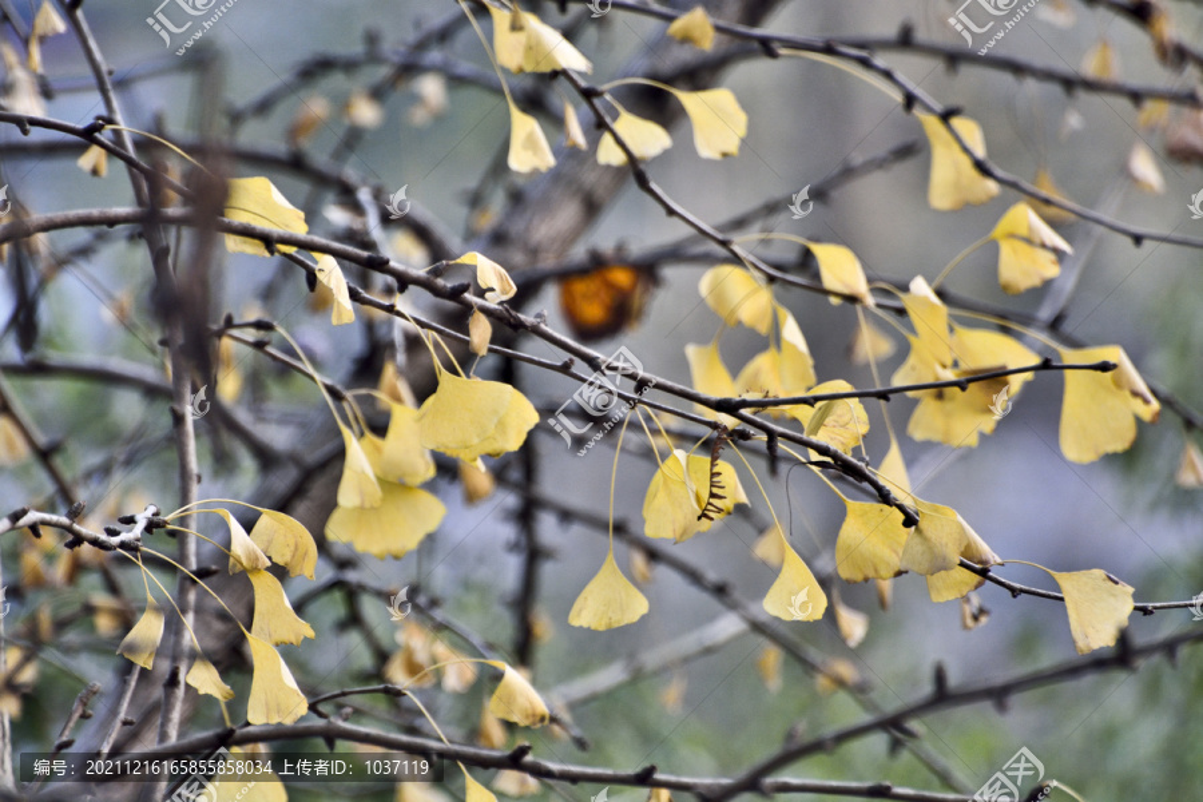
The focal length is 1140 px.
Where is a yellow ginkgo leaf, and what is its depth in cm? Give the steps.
Location: (388, 521)
Endpoints: (326, 535), (445, 508)
Apparent size = sqrt((445 - 326)**2 + (535 - 508)**2) = 122 px
Physical size ~ 5.5 cm
Depth = focal length * physical size / apparent size = 1140 * 5.5 / 122 = 51.4 cm
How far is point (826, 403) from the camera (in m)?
0.457
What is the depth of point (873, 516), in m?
0.469
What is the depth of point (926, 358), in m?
0.538
